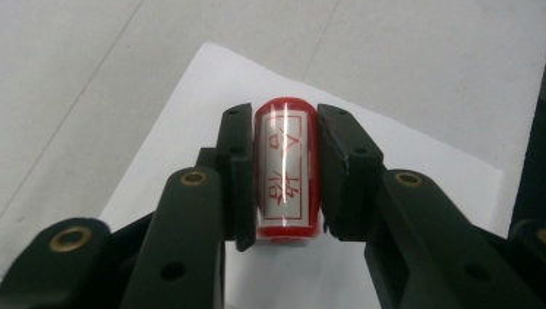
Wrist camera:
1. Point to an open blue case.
Not in this picture
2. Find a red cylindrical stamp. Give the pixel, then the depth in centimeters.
(286, 169), 10.3 cm
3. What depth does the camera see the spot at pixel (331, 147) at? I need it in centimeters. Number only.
9.5
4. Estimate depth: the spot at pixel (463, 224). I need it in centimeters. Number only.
6.5
